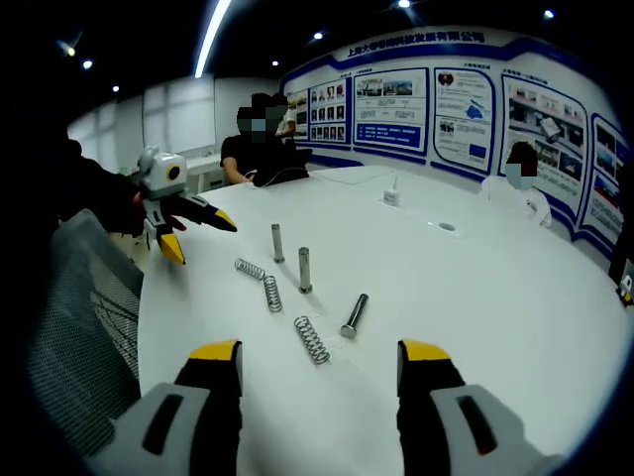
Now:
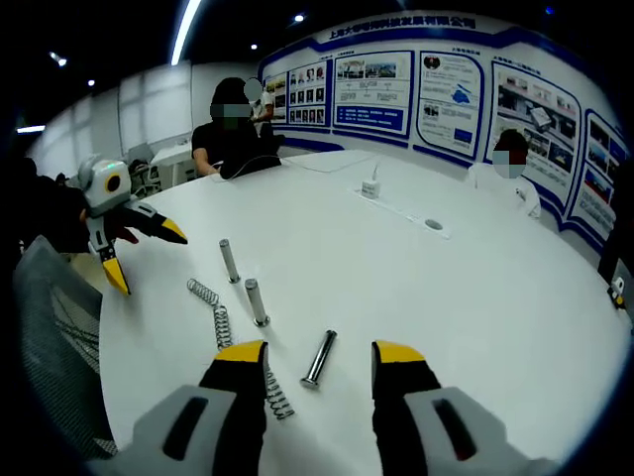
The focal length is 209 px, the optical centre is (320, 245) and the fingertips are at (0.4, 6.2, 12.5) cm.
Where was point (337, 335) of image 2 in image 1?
[369, 299]
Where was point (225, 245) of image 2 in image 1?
[276, 228]
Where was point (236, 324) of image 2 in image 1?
[282, 292]
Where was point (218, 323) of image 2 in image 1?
[269, 288]
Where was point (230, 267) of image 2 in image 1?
[277, 249]
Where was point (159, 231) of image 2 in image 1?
[211, 219]
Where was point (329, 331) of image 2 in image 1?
[363, 294]
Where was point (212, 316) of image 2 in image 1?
[260, 286]
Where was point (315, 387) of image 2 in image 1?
[352, 335]
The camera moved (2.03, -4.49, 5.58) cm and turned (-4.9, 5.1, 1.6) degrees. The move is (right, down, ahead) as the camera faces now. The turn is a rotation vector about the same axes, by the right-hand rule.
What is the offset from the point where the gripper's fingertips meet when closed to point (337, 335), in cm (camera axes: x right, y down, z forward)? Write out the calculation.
Same point in image 1: (369, 299)
Lens distortion: small
Without the rotation = (369, 299) rotated by (4.9, -5.1, -1.6) degrees = (350, 278)
Parallax in y = 278 - 335 = -57 px
Pixels from centre = 278 - 245 = 33 px
Depth = (focal length × move down - pixels from centre × move ahead) / parallax = (209 × (-4.49) - 33 × 5.58) / (-57) = (-938.41 - 184.14) / (-57) = -1122.55 / (-57) = 19.7 cm
Right of the camera ≈ 1.7 cm
Down from the camera ≈ 9.0 cm
From the fingertips = (right, down, depth) - fingertips = (1.7, 9.0, 19.7) - (0.4, 6.2, 12.5) = (1.3, 2.8, 7.2) cm
Between the fingers? no
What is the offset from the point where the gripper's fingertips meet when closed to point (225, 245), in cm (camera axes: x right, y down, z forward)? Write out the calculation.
Same point in image 1: (276, 228)
Lens distortion: small
Without the rotation = (276, 228) rotated by (4.9, -5.1, -1.6) degrees = (255, 211)
Parallax in y = 211 - 245 = -34 px
Pixels from centre = 211 - 245 = -34 px
Depth = (focal length × move down - pixels from centre × move ahead) / parallax = (209 × (-4.49) - (-34) × 5.58) / (-34) = (-938.41 - (-189.72)) / (-34) = -748.69 / (-34) = 22.0 cm
Right of the camera ≈ -10.8 cm
Down from the camera ≈ 0.0 cm
From the fingertips = (right, down, depth) - fingertips = (-10.8, 0.0, 22.0) - (0.4, 6.2, 12.5) = (-11.2, -6.2, 9.5) cm
Between the fingers? no
